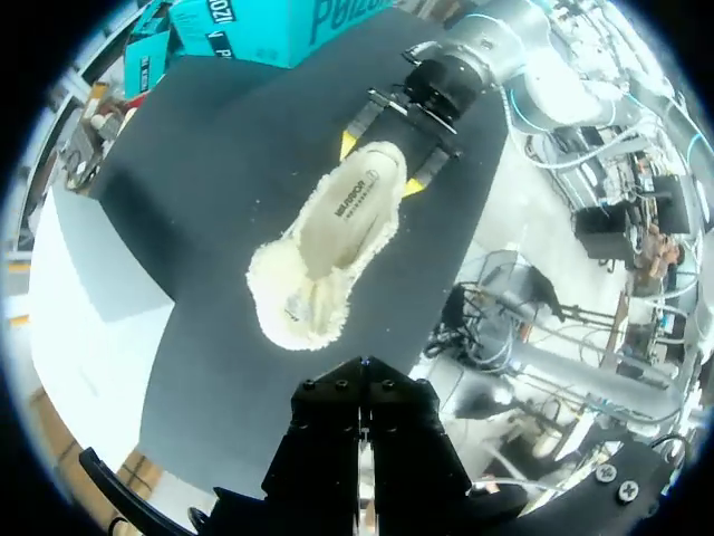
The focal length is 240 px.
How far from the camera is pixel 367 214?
10.48 inches

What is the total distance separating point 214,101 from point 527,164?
1798mm

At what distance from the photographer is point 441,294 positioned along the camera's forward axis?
0.318m

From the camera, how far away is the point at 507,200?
3.946 ft

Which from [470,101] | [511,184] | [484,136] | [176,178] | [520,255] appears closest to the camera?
[470,101]

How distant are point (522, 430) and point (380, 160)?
2.326m

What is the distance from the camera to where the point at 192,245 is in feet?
0.812

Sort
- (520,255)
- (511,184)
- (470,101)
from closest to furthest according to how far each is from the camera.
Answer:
(470,101), (520,255), (511,184)

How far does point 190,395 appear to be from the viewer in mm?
248

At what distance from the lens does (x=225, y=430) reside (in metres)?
0.260

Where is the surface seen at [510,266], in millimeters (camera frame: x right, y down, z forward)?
(635, -39, 883)

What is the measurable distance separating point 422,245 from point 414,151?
13.9 centimetres

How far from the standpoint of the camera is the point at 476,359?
905 mm

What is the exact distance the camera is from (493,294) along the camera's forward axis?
92.3 cm

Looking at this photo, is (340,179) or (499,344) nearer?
(340,179)

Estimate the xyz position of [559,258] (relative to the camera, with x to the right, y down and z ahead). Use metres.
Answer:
(1.521, -0.130, 1.364)

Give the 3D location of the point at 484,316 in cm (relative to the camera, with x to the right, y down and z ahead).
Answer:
(54.0, 18.4, 94.6)

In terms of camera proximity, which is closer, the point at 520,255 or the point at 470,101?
the point at 470,101

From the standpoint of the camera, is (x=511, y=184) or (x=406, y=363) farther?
(x=511, y=184)

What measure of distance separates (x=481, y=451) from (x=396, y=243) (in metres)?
1.986

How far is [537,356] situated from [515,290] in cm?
30.2

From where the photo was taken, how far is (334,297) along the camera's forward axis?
20.2cm

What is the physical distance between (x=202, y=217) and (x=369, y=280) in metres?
0.238
